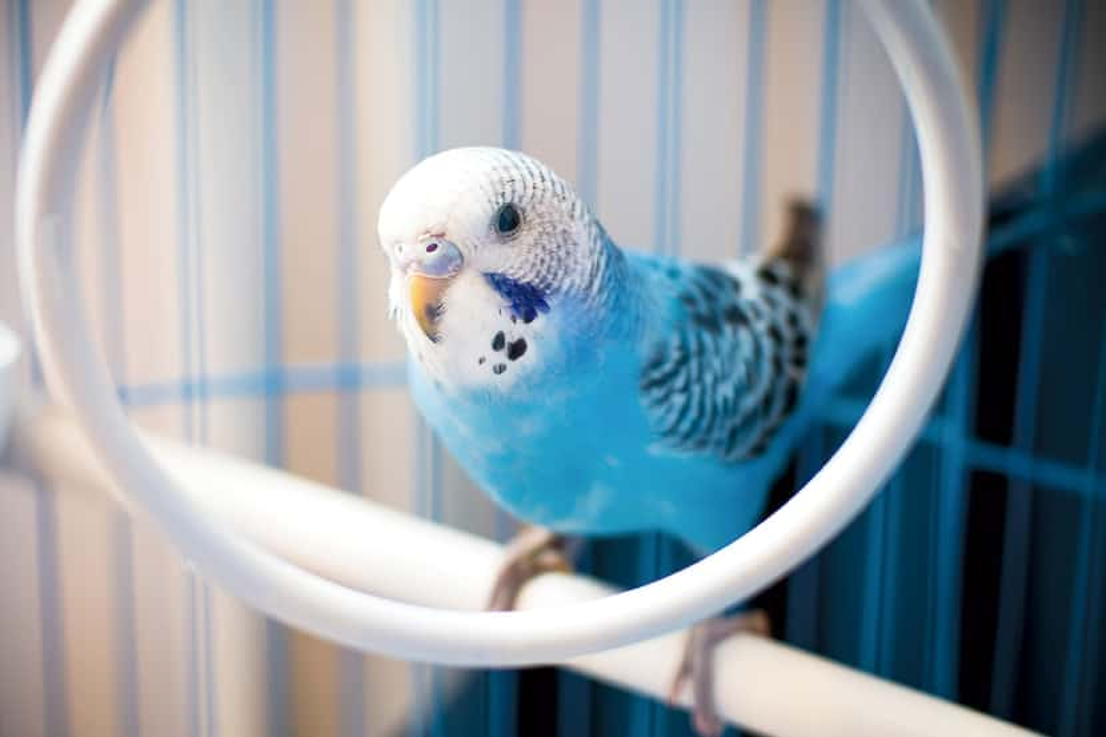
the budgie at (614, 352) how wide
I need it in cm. That'd be about 4.4 centimetres.
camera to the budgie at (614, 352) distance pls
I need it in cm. Roughly 19.8 centimetres.
